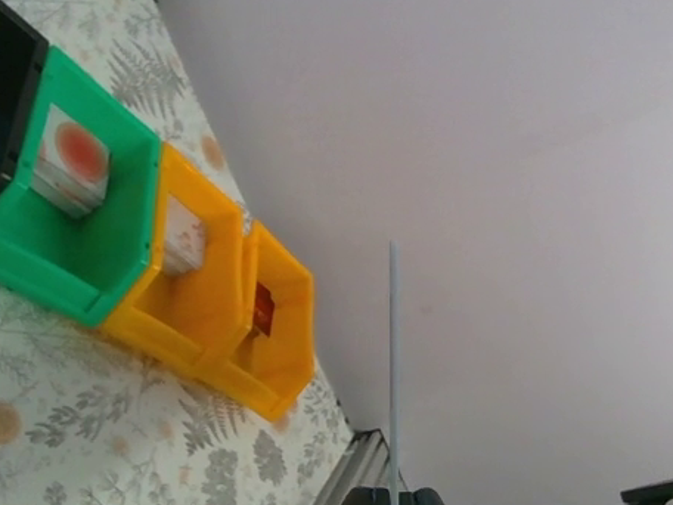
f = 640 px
**Question:** How far does point column 489, row 423 sit from point column 74, row 412 in cm?
**Answer:** 61.0

**Question:** distance point column 31, row 110 and point column 167, row 245
Answer in cm.
**Answer:** 18.5

**Question:** Checking: how far is point column 74, row 412 from my camera right now in cm?
**Answer:** 50.1

**Question:** camera to point column 489, row 423 distance pls
Answer in cm.
**Answer:** 91.7

**Question:** What is the depth value of point column 174, row 229 in cm?
**Answer:** 63.2

**Question:** Let me know whether point column 167, row 245 is farther from the camera than 30 centimeters. True or false?
**Answer:** true

**Question:** Tell me how far into the scene point column 31, row 110 sits, measured from the camera. Answer in cm.
**Answer:** 47.1

